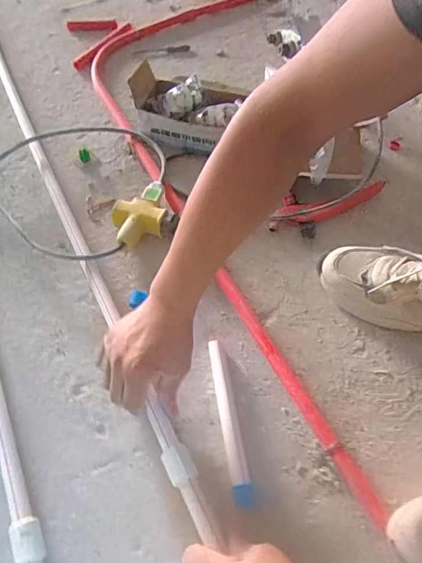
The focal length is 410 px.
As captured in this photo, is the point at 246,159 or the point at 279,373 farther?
the point at 279,373

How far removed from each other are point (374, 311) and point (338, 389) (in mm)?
124

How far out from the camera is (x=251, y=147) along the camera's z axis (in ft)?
1.245

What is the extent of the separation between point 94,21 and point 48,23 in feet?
0.394

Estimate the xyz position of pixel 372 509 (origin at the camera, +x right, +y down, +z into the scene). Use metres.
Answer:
(0.168, 0.238, 0.427)

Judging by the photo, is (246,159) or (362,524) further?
(362,524)

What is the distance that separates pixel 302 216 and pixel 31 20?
0.937m

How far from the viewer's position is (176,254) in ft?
1.386

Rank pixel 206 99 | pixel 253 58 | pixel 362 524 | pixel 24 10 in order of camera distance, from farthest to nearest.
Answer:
1. pixel 24 10
2. pixel 253 58
3. pixel 206 99
4. pixel 362 524

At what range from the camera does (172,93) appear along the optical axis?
2.449ft

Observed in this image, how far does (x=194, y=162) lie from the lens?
0.784 m

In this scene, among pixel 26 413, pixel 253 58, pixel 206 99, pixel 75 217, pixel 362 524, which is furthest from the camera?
pixel 253 58

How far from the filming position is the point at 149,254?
0.628 meters

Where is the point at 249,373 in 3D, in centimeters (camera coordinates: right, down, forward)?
(4.9, 11.9, 53.0)

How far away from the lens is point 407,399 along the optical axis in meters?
0.516

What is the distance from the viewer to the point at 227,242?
44.6cm

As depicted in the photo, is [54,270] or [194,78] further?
[194,78]

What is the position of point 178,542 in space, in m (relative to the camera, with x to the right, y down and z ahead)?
(-0.034, 0.272, 0.414)

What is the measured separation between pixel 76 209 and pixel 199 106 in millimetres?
303

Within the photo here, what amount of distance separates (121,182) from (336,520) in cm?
59.7

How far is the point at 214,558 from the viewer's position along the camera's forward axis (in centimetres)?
34.4

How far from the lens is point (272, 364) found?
526mm

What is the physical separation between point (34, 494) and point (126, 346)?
0.193m
